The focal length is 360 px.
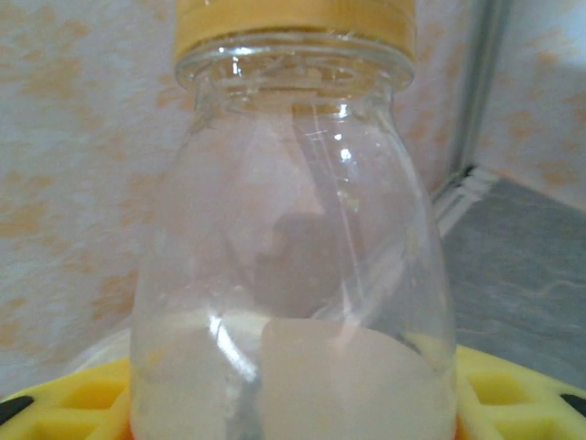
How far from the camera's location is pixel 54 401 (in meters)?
0.060

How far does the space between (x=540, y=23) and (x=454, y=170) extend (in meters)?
0.279

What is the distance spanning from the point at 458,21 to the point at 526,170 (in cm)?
29.1

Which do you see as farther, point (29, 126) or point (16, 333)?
point (16, 333)

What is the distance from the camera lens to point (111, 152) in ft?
0.781

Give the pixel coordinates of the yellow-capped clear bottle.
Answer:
(293, 229)

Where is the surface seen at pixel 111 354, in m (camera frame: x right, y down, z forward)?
(-0.129, 0.097, 0.261)

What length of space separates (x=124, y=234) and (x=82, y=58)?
5.06 inches

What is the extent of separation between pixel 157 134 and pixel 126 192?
4.8 cm

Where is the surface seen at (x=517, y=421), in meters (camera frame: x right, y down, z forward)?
(0.035, 0.030, 0.054)

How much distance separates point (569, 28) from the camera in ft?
1.400

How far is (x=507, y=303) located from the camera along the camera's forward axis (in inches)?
19.62

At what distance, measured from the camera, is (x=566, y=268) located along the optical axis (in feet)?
1.668

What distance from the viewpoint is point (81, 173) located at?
0.232 m

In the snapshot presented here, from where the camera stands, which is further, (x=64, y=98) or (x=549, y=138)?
(x=549, y=138)

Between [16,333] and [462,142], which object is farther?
[462,142]

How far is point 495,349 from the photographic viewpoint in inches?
18.47

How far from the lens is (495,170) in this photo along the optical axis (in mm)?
638
